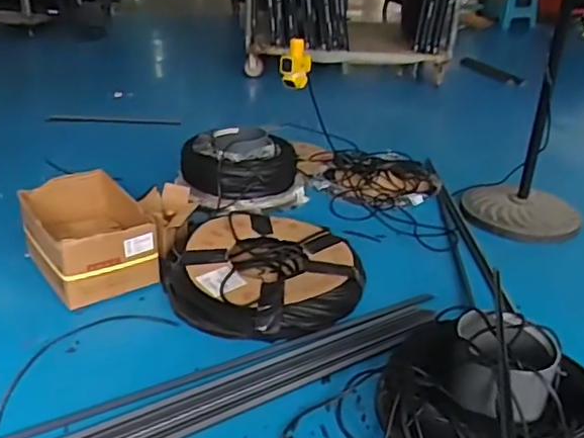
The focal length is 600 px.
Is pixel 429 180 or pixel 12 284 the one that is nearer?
pixel 12 284

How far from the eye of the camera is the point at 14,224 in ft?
6.521

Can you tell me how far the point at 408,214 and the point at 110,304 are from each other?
3.277 feet

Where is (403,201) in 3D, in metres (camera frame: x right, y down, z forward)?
(0.387, -0.059, 2.091)

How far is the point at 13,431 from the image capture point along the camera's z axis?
120.7cm

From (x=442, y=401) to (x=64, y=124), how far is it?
183.9 cm

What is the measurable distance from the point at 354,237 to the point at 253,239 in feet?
1.153

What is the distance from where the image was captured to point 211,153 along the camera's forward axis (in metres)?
2.029

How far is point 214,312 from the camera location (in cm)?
147.9

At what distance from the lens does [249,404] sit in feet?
4.341

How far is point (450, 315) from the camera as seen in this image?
139.7 cm

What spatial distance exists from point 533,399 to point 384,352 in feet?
1.207

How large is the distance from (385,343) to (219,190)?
0.823 m

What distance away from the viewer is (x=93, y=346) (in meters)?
1.428

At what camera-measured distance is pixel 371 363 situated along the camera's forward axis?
138.2 centimetres

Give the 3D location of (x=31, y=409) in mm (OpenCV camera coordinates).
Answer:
(-541, 395, 1259)

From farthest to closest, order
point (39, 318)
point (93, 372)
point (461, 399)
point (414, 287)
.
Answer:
point (414, 287), point (39, 318), point (93, 372), point (461, 399)

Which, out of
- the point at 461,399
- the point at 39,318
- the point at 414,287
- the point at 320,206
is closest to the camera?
the point at 461,399

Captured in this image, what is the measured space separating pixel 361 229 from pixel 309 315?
1.686 feet

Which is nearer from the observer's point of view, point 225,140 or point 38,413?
point 38,413

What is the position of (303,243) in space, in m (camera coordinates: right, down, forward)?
(0.034, 0.070, 1.745)

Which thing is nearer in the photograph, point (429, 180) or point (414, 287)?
point (414, 287)

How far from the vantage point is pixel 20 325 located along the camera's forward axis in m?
1.498
